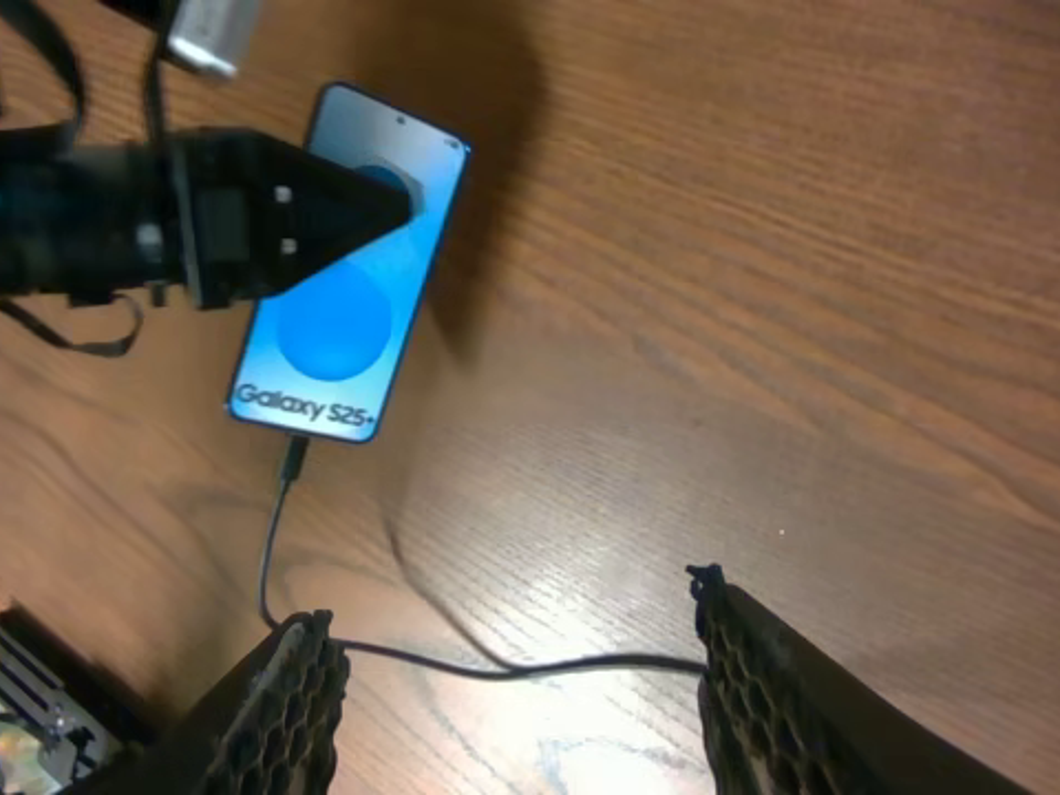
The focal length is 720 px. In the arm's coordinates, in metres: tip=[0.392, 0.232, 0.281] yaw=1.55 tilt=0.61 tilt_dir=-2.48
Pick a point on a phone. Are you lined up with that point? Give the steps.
Phone: at (327, 338)
Where the gripper would land if it went straight down: (724, 485)
Error right in the picture ~ -0.168 m
Error up in the picture ~ 0.069 m
Picture right, in the arm's axes = (cos(yaw), sin(yaw)) = (cos(1.55), sin(1.55)) = (0.021, 1.000)
Picture up, in the arm's axes = (-sin(yaw), cos(yaw)) = (-1.000, 0.021)
Move = error right * picture right + error up * picture up = -0.168 * (0.021, 1.000) + 0.069 * (-1.000, 0.021) = (-0.073, -0.167) m
Target = tip + move = (0.392, 0.232) + (-0.073, -0.167) = (0.319, 0.065) m
Length of the move = sqrt((-0.073)**2 + (-0.167)**2) = 0.182 m
Lined up (within 0.02 m)? 0.182 >= 0.02, so no
